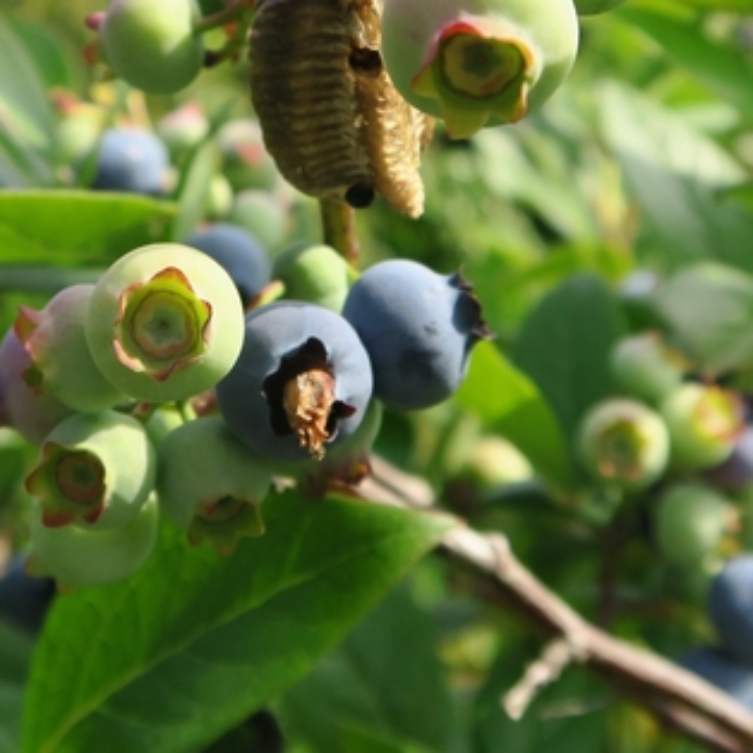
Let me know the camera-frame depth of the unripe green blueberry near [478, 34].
10.8cm
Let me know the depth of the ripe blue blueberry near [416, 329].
13.8cm
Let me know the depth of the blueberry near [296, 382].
12.7cm
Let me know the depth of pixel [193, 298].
12.1cm
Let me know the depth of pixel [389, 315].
13.8cm
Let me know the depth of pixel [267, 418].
12.9cm
